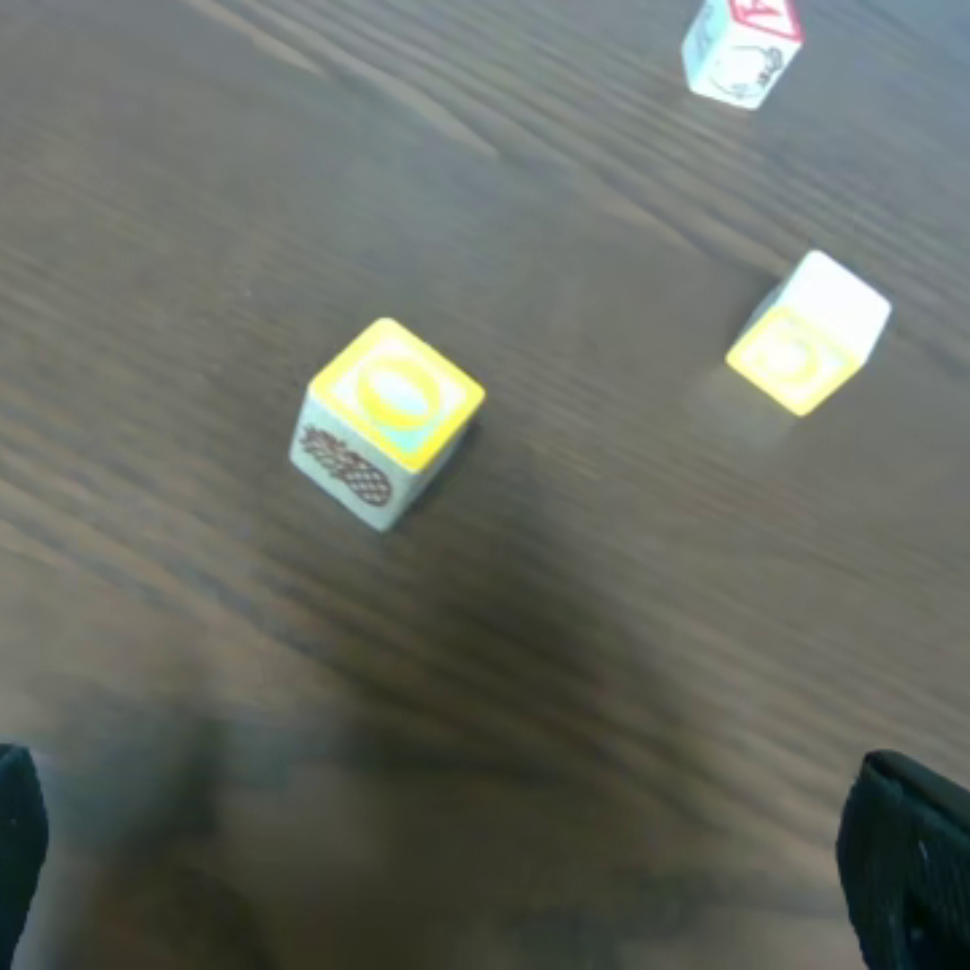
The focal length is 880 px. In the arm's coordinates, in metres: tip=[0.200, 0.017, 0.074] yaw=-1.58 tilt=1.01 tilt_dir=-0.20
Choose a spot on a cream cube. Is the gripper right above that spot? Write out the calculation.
Cream cube: pixel (742, 39)
Spot straight below the gripper: (297, 878)
Error right in the image ≈ 0.131 m
Error up in the image ≈ 0.280 m
Image right, in the arm's axes = (cos(yaw), sin(yaw)) = (cos(-1.58), sin(-1.58)) = (-0.009, -1.000)
Image up, in the arm's axes = (-sin(yaw), cos(yaw)) = (1.000, -0.009)
Move = error right × image right + error up × image up = 0.131 × (-0.009, -1.000) + 0.280 × (1.000, -0.009) = (0.279, -0.134) m
New position = tip + move = (0.200, 0.017) + (0.279, -0.134) = (0.479, -0.117) m
Length of the move = √(0.279² + (-0.134)²) = 0.310 m
Lined up (within 0.02 m)? 0.310 ≥ 0.02, so no
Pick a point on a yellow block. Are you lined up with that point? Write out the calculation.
Yellow block: pixel (389, 386)
Spot straight below the gripper: (297, 878)
Error right in the image ≈ 0.007 m
Error up in the image ≈ 0.095 m
Image right, in the arm's axes = (cos(yaw), sin(yaw)) = (cos(-1.58), sin(-1.58)) = (-0.009, -1.000)
Image up, in the arm's axes = (-sin(yaw), cos(yaw)) = (1.000, -0.009)
Move = error right × image right + error up × image up = 0.007 × (-0.009, -1.000) + 0.095 × (1.000, -0.009) = (0.095, -0.008) m
New position = tip + move = (0.200, 0.017) + (0.095, -0.008) = (0.295, 0.009) m
Length of the move = √(0.095² + (-0.008)²) = 0.095 m
Lined up (within 0.02 m)? 0.095 ≥ 0.02, so no
